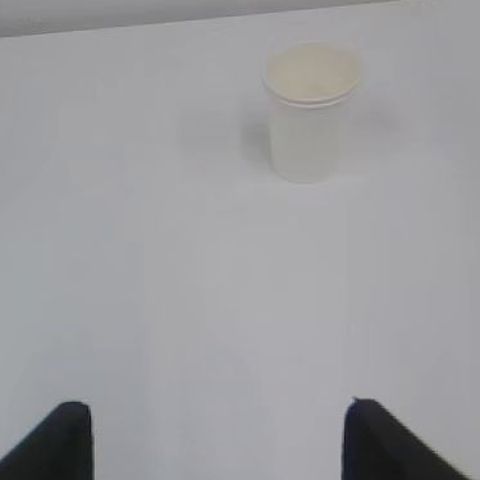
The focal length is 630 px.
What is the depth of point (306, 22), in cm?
64.0
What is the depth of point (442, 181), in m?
0.491
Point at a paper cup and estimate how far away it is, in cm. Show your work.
Position in the image: (310, 78)
Edges: (311, 42), (311, 182)
Apparent span = 182 - 42 = 140 px
Real span ≈ 10.3 cm
Distance from the camera = focal length * real span / apparent span = 630 * 10.3 / 140 = 46.4 cm
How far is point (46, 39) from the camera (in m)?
0.650
